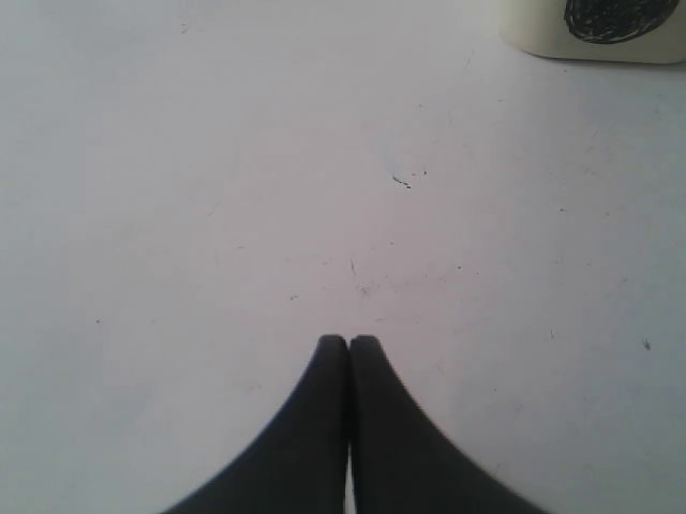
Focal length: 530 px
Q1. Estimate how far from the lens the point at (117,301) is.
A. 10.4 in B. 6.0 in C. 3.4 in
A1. A. 10.4 in

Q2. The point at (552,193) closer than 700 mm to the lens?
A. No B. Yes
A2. B. Yes

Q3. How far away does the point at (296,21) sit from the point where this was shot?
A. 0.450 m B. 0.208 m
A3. A. 0.450 m

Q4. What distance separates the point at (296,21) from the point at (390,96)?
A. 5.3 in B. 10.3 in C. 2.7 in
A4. A. 5.3 in

